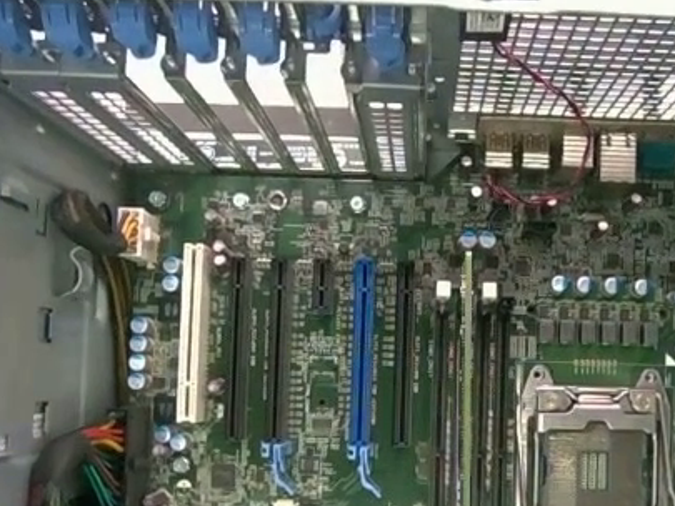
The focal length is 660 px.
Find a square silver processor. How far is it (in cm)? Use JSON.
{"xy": [594, 488], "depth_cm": 32.3}
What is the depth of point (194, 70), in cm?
22.1
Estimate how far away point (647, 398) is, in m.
0.33
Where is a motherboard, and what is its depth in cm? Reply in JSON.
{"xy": [405, 383], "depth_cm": 32.5}
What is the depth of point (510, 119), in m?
0.29
